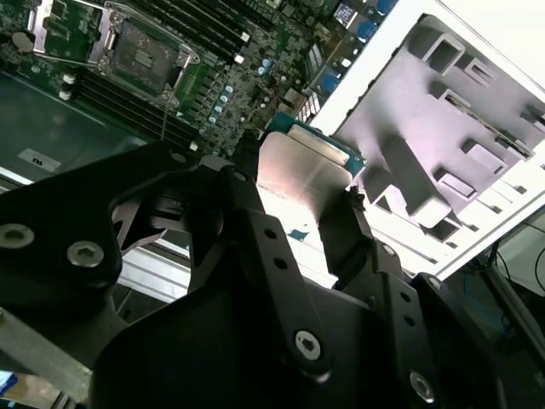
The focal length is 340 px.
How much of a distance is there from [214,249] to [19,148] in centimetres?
29.9

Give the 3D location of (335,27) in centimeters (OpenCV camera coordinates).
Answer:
(5.4, -14.6, 28.0)

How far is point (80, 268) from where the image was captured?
0.061 meters

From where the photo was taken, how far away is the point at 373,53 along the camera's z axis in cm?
20.8

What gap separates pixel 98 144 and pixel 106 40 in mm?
106

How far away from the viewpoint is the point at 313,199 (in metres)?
0.150

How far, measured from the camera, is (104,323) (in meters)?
0.063

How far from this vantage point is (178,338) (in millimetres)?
61

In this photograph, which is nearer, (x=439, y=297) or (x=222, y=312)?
(x=222, y=312)

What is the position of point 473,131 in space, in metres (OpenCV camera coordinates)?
(0.244, -0.086, 0.404)

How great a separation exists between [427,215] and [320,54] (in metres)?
0.170

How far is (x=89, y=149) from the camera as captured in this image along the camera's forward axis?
35.0 cm

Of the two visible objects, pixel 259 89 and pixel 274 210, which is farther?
pixel 259 89

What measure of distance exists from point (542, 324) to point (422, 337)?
90.18 inches

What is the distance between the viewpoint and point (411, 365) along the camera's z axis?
7.0 centimetres

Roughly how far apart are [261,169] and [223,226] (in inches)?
2.04

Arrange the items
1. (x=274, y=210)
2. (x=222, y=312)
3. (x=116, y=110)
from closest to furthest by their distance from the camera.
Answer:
(x=222, y=312) → (x=274, y=210) → (x=116, y=110)

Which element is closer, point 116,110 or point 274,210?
point 274,210

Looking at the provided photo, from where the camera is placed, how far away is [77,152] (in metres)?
0.337

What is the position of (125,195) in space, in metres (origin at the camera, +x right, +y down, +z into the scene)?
(-0.036, -0.002, 0.083)

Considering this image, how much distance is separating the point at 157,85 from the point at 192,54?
0.176 ft

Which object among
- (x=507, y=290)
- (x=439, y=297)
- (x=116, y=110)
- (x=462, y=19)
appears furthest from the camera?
(x=507, y=290)

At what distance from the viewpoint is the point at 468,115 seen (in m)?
0.392
